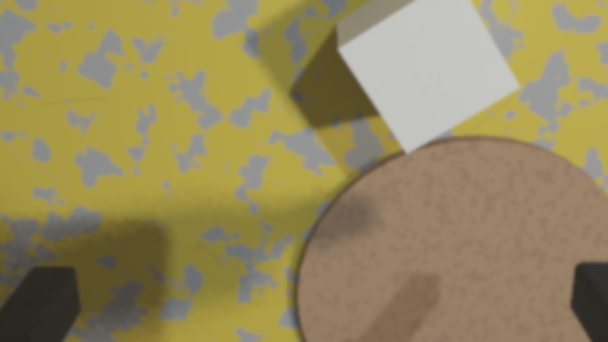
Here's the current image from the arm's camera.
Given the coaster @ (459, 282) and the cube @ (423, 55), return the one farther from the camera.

Looks like the coaster.

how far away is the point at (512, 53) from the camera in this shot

Around 0.158 m.

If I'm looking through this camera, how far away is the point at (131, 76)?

I'd say 0.164 m.

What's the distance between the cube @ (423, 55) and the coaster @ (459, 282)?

Around 0.073 m, point to point.

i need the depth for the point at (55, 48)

0.162 m.

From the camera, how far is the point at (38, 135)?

Looks like 0.171 m.

